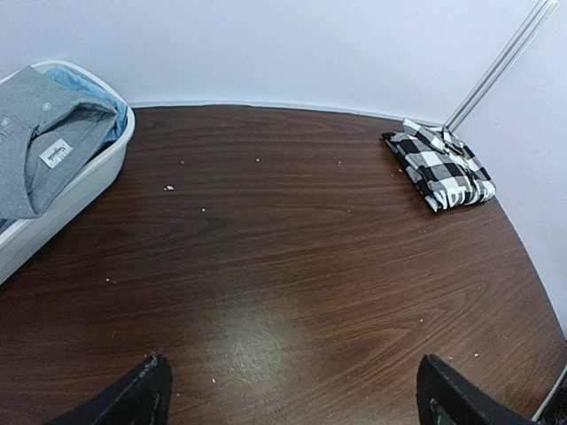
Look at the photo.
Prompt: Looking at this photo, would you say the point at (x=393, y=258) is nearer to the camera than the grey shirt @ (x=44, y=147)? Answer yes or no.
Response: No

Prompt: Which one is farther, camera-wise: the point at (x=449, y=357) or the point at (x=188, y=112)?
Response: Measured from the camera, the farther of the point at (x=449, y=357) and the point at (x=188, y=112) is the point at (x=188, y=112).

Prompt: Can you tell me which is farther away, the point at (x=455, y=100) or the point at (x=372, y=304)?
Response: Comparing the point at (x=372, y=304) and the point at (x=455, y=100), the more distant object is the point at (x=455, y=100).

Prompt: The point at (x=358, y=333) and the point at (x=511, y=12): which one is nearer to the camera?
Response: Of the two, the point at (x=358, y=333) and the point at (x=511, y=12), the one nearest the camera is the point at (x=358, y=333).

